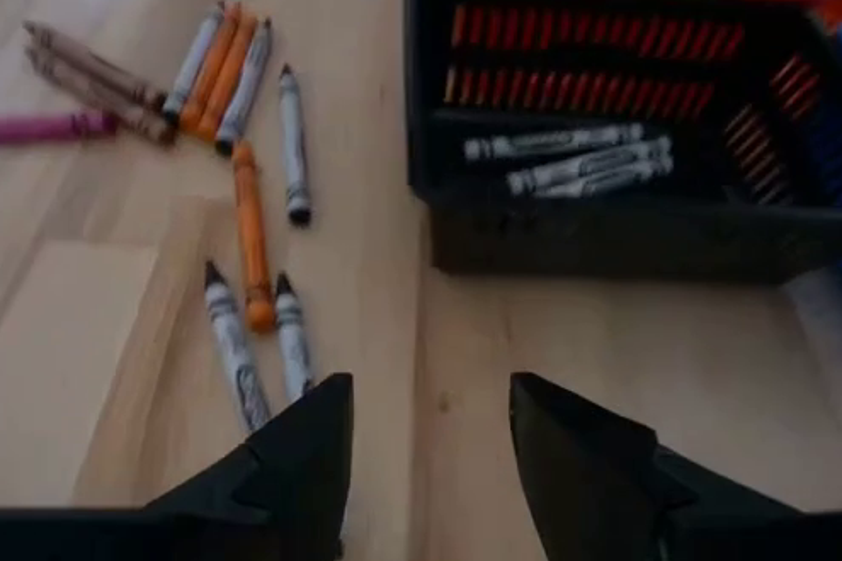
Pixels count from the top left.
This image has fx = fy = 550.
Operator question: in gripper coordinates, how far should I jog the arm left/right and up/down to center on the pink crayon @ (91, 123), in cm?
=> In the tool frame, pointing the fingers straight at the pink crayon @ (91, 123) calls for a shift of 13 centimeters left and 5 centimeters up.
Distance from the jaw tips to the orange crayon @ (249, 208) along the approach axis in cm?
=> Counting only the direction the gripper points, the orange crayon @ (249, 208) is ahead of the jaw tips by 11 centimeters.
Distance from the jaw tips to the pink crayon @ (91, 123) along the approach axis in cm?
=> Counting only the direction the gripper points, the pink crayon @ (91, 123) is ahead of the jaw tips by 14 centimeters.
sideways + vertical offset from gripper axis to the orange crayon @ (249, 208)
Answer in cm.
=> To line the gripper up with the orange crayon @ (249, 208) in its own frame, it should move 6 centimeters left and 2 centimeters up.
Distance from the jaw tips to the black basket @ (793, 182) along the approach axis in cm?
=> Counting only the direction the gripper points, the black basket @ (793, 182) is ahead of the jaw tips by 11 centimeters.
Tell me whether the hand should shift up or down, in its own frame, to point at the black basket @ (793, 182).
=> For pointing at the black basket @ (793, 182), the required vertical shift in the end effector's frame is up.
